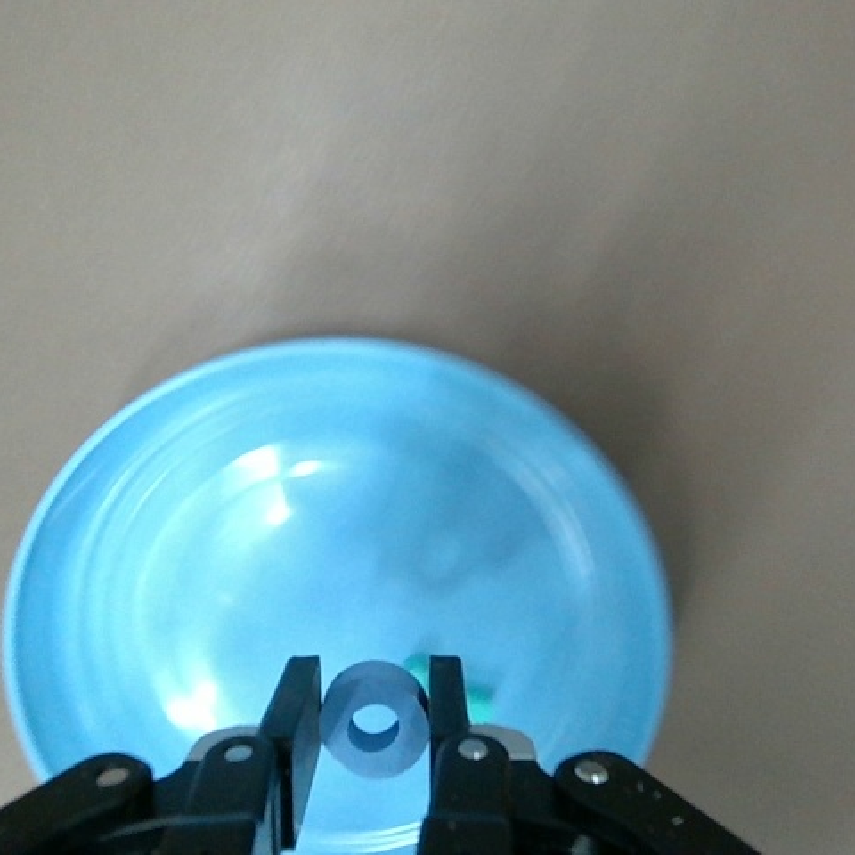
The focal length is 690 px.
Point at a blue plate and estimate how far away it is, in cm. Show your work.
Position in the image: (344, 499)
Opposite edges: (14, 561), (652, 548)
Size in the image = sqrt((652 - 14)**2 + (561 - 548)**2) = 638 px
Actual size ~ 18.1 cm
Distance from the camera = focal length * actual size / size in the image = 690 * 18.1 / 638 = 19.6 cm
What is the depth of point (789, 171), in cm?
20.2
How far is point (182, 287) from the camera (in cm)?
20.4
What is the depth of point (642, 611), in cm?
20.9
